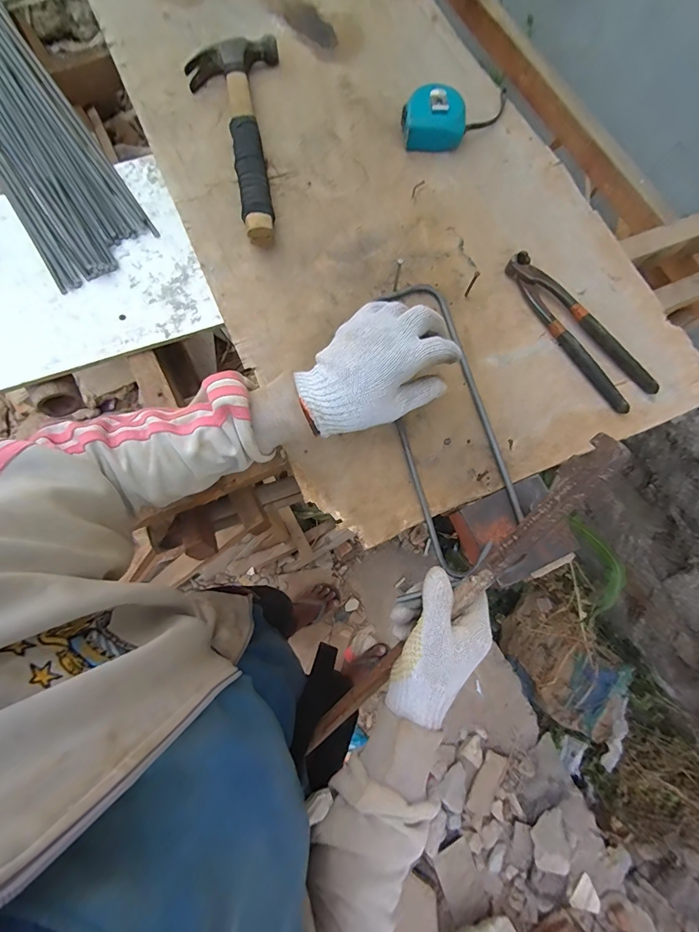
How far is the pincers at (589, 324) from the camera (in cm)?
46.8
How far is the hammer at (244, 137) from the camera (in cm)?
51.3
